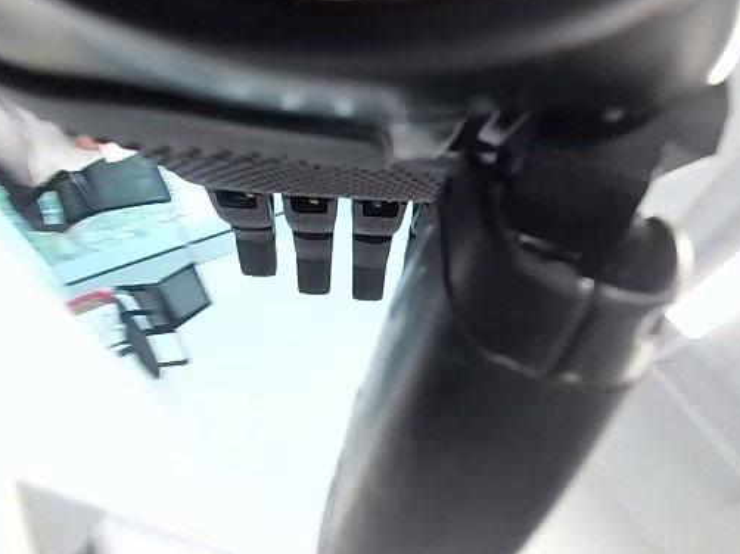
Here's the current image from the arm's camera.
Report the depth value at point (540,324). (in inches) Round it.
2 inches.
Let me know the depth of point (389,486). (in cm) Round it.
7 centimetres.
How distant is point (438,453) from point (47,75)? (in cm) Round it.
7 centimetres.
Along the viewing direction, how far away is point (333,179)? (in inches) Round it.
3 inches.
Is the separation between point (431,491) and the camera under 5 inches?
Yes.
